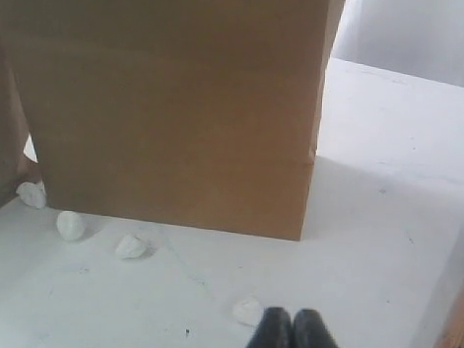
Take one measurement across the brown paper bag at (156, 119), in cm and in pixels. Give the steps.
Real size: about 20.2 cm
Endpoints: (29, 119), (317, 119)
Size in pixels = 317 - 29 = 288 px
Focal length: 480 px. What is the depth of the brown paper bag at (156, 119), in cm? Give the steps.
Distance from the camera = focal length * real size / size in pixels = 480 * 20.2 / 288 = 33.7 cm
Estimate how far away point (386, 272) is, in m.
0.371
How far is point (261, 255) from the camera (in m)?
0.376
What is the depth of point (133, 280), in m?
0.346
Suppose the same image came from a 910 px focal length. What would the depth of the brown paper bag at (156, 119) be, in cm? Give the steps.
Distance from the camera = focal length * real size / size in pixels = 910 * 20.2 / 288 = 63.8 cm
